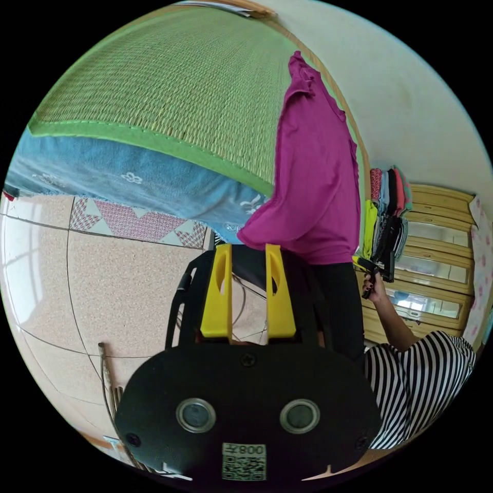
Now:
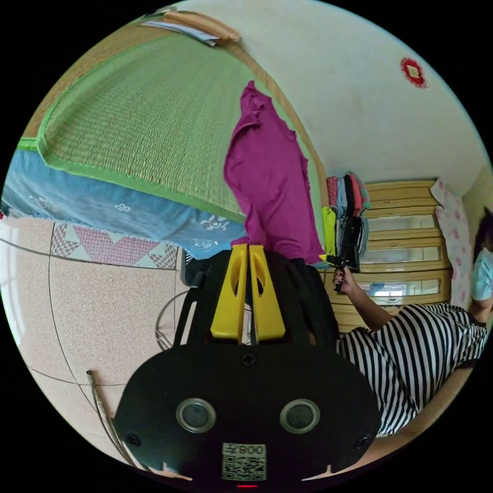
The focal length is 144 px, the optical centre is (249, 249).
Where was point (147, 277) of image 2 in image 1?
[171, 254]
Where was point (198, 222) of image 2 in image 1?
[237, 202]
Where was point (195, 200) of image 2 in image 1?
[238, 169]
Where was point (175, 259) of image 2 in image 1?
[203, 238]
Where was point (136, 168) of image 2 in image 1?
[147, 116]
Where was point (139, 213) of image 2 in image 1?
[155, 186]
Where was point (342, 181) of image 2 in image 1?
[386, 175]
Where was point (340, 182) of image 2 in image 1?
[384, 176]
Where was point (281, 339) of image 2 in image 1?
on the gripper
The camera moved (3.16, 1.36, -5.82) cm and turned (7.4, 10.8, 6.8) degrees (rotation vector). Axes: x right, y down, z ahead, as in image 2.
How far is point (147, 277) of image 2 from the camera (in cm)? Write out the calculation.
Same point in image 1: (171, 254)
Lens distortion: too large to triangulate
Depth by eye ≈ 55.9 cm
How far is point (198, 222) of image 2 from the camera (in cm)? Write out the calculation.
Same point in image 1: (237, 202)
Lens distortion: small
Without the rotation = (237, 202) rotated by (-7.4, -10.8, -6.8) degrees = (205, 224)
Disparity in x = 205 - 198 = 7 px, too small to triangulate
Depth by eye ≈ 22.8 cm
